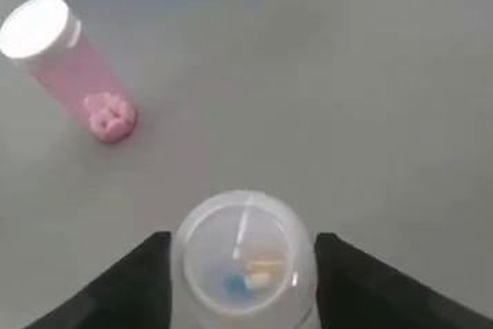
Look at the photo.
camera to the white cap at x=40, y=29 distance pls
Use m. 0.139
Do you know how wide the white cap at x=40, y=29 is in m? 0.024
